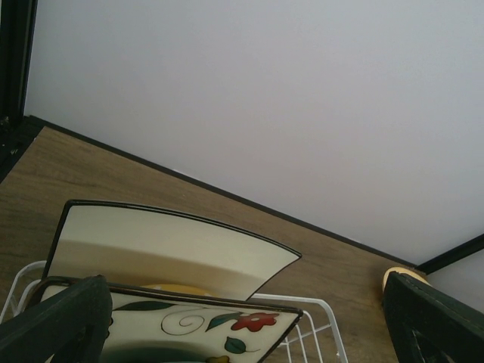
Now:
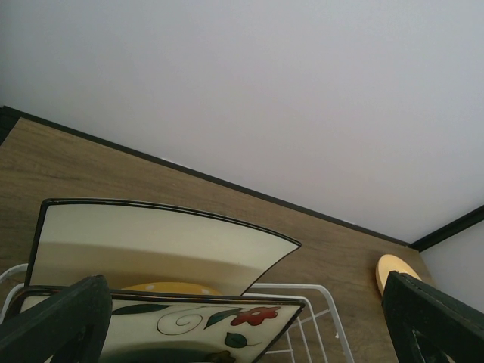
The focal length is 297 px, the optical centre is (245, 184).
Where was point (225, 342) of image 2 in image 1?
[225, 347]
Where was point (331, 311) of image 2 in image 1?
[332, 326]
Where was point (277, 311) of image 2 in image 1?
[276, 318]
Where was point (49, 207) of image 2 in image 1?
[72, 207]
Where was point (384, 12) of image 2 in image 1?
[390, 39]
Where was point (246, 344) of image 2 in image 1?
[245, 350]
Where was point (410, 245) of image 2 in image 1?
[417, 267]
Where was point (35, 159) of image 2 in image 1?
[55, 166]
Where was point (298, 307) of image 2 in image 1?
[296, 315]
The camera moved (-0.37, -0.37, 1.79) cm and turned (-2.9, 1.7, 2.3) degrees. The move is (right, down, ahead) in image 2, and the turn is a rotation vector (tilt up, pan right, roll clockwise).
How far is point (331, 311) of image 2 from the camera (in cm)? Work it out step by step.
In image 1: (332, 326)
Lens distortion: small
Without the rotation = (332, 326) rotated by (2.9, -1.7, -2.3) degrees = (326, 304)
Parallax in y = 304 - 311 = -7 px, too small to triangulate
Depth by eye ~ 42.8 cm
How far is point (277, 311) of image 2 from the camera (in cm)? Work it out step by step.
In image 1: (276, 318)
Lens distortion: small
Without the rotation = (276, 318) rotated by (2.9, -1.7, -2.3) degrees = (271, 299)
Parallax in y = 299 - 311 = -12 px
Pixels from centre = 299 - 184 = 115 px
Depth = (focal length * move down - pixels from centre * move ahead) / parallax = (297 * (-0.37) - 115 * 1.79) / (-12) = (-109.89 - 205.85) / (-12) = -315.74 / (-12) = 26.3 cm
